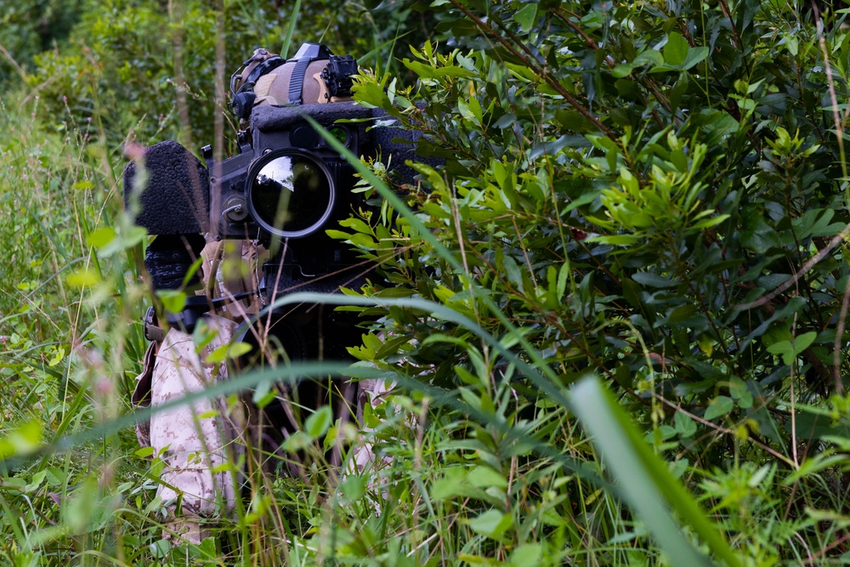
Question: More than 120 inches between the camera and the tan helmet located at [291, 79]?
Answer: nope

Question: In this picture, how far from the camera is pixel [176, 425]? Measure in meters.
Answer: 2.139 meters, roughly.

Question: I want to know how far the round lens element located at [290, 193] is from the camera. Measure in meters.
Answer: 2.053 meters from the camera.

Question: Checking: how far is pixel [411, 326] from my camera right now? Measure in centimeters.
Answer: Somewhere near 187.2 centimeters.

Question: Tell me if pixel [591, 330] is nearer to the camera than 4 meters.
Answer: yep

